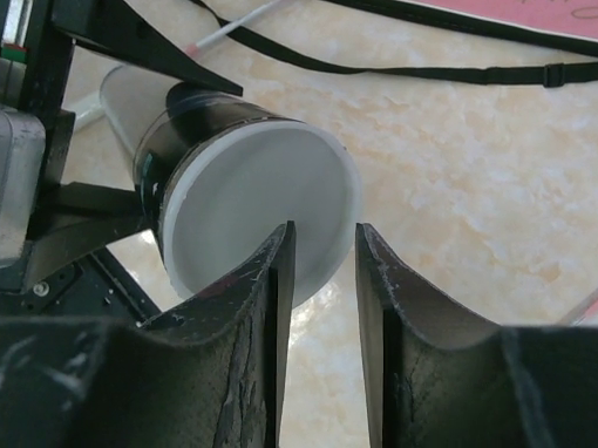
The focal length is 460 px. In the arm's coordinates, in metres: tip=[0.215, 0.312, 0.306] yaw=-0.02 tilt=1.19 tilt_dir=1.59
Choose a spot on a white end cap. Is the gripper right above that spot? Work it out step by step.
White end cap: at (255, 196)
Going straight down, the gripper lands at: (330, 241)
Offset right in the picture ≈ -0.022 m
Offset up in the picture ≈ 0.011 m
Picture right, in the arm's axes = (cos(yaw), sin(yaw)) = (cos(-0.02), sin(-0.02)) = (1.000, -0.020)
Picture up, in the arm's axes = (-sin(yaw), cos(yaw)) = (0.020, 1.000)
Move = offset right * picture right + offset up * picture up = -0.022 * (1.000, -0.020) + 0.011 * (0.020, 1.000) = (-0.022, 0.011) m
Target = tip + move = (0.215, 0.312) + (-0.022, 0.011) = (0.193, 0.323) m
Distance to move = sqrt((-0.022)^2 + 0.011^2) = 0.025 m
Lined up (within 0.02 m)? 0.025 >= 0.02, so no
